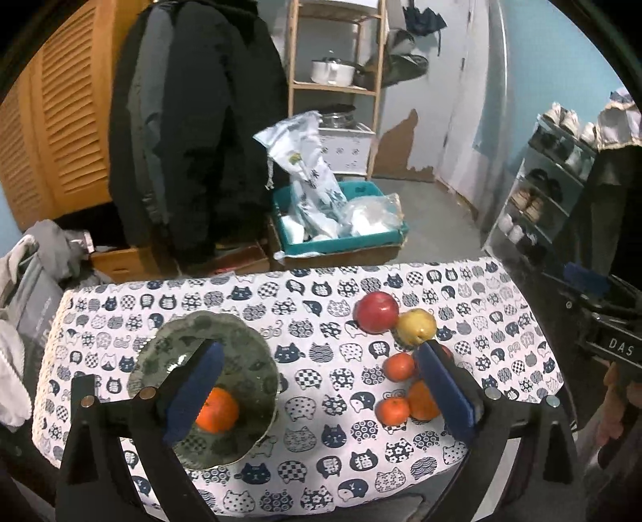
### If the orange at [219, 412] and the yellow pear exchange spots in this image, where does the yellow pear sit relative to the orange at [219, 412], right or left?
Left.

### With x increasing toward the image's left edge, which of the yellow pear or the orange at [219, 412] has the larger x?
The orange.

### Which would a lidar pulse from the camera bounce back from sooner: the red apple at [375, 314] or the orange at [219, 412]?
The orange.

### Suppose you skip the orange at [219, 412] except when it is nearer the camera than the red apple. Do you skip the orange at [219, 412]?
No.

